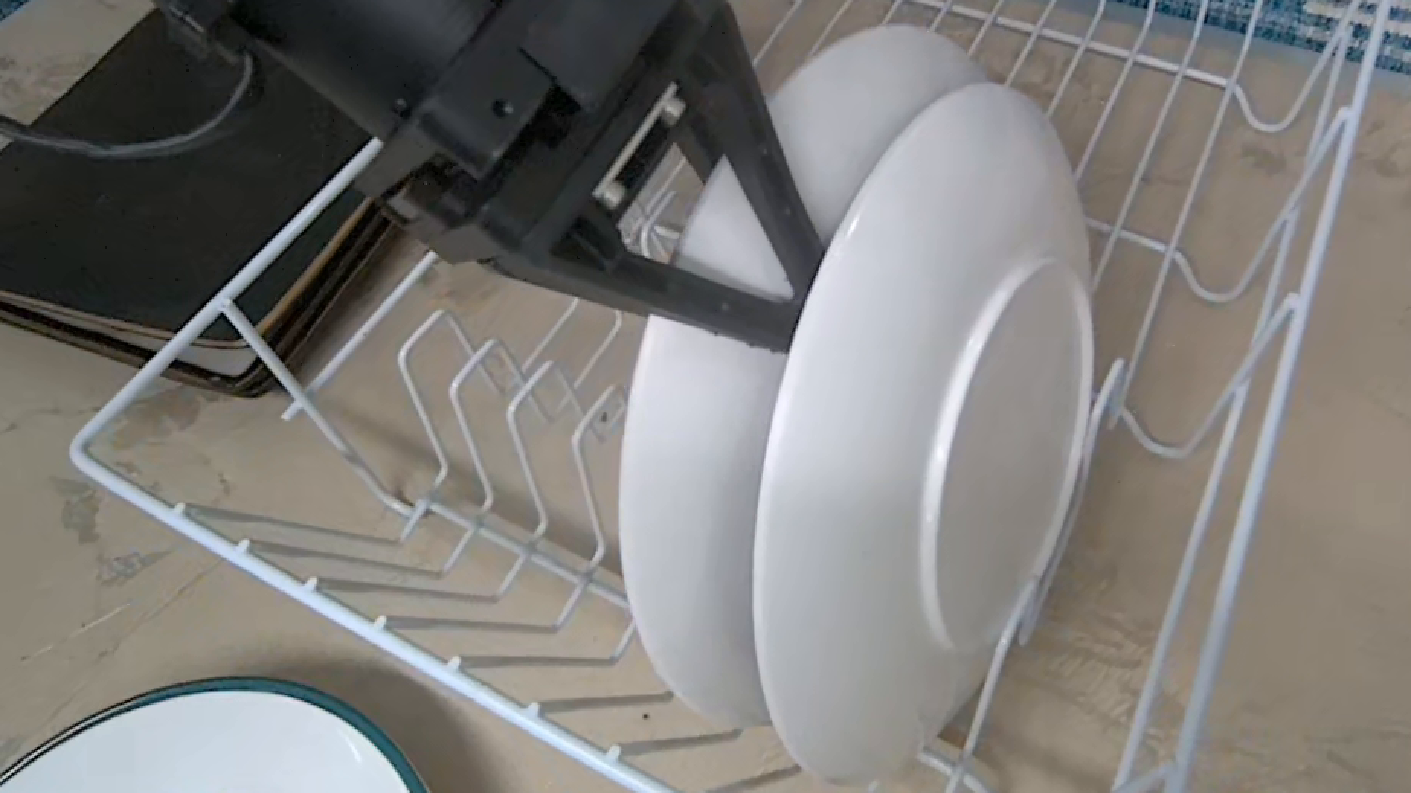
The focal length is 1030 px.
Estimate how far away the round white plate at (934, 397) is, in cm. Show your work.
True size ≈ 18.2 cm
Edges: (845, 783), (1008, 90)
Apparent size = sqrt((1008 - 845)^2 + (783 - 90)^2) = 712 px
Distance = focal length * true size / apparent size = 1030 * 18.2 / 712 = 26.3 cm
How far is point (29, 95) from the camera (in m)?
0.60
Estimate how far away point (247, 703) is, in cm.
35.6
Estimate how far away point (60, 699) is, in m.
0.39
